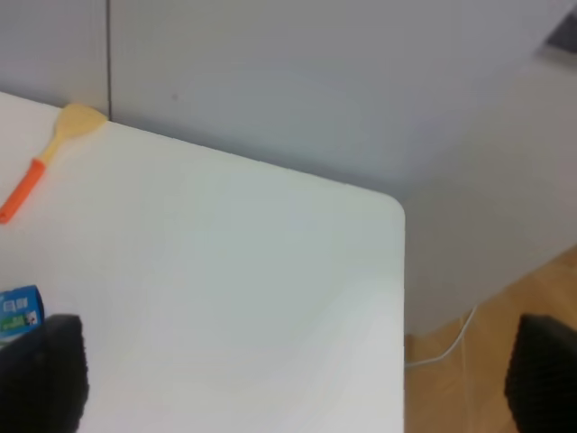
What depth does the camera see the point at [201, 54] at? Use m. Number only.

0.57

Compute the depth of the point at [502, 164] in camera coordinates. Use m. Number only.

0.71

Can you tell how far the point at [134, 230] is from the camera? Use m. Number only.

0.60

Is the distance from the camera to the point at [520, 407] smaller than the distance from the camera to the point at [415, 75]?

Yes

How far apart are the point at [201, 54] and the point at [415, 75] in real space, point to point? Use m. Number only.

0.23

Give the depth of the point at [268, 245] relative to the camera. Use m. Number only.

0.64

how far away is the point at [305, 375] from the camera in this shot
Use m. Number only.

0.57

Give the 3D distance separating the point at [305, 375] and the point at [268, 245]. Use m. Number only.

0.15

